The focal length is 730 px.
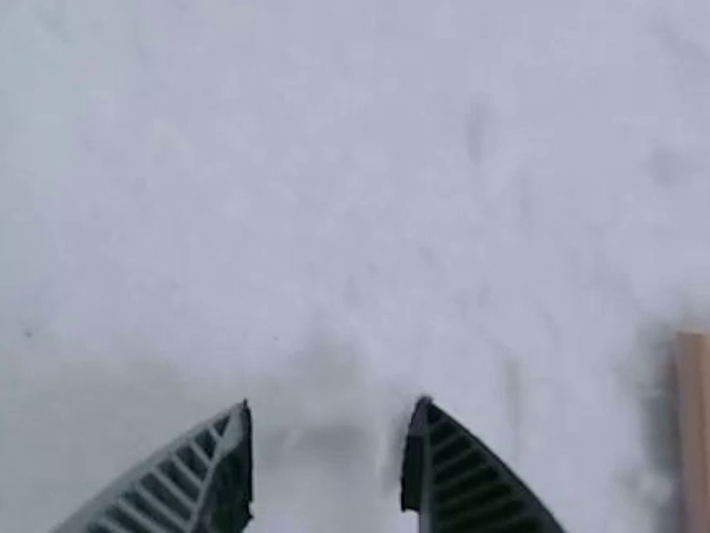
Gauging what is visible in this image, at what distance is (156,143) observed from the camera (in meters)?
0.136

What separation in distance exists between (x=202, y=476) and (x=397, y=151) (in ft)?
0.221

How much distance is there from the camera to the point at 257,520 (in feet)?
0.438

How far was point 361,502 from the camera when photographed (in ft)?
0.439

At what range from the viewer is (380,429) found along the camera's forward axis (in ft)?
0.441

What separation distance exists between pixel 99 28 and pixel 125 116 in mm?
17

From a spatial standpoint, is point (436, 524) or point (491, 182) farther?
point (491, 182)

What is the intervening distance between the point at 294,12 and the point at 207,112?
0.080ft

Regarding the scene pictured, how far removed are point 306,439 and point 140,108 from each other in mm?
69

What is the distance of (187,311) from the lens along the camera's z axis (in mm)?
135

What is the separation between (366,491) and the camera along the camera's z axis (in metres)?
0.134

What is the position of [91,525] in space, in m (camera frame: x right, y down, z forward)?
(-0.034, 0.033, 0.091)

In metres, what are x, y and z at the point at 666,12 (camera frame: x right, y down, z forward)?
(0.055, -0.045, 0.137)

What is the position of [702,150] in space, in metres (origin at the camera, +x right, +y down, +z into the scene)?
(0.061, -0.020, 0.137)

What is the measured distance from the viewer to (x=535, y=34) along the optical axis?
13.7cm

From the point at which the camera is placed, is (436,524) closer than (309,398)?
Yes

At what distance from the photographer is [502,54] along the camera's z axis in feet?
0.449

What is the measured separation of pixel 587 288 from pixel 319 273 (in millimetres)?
48

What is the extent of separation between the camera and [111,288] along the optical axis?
135 millimetres

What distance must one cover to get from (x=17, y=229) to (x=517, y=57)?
98 mm
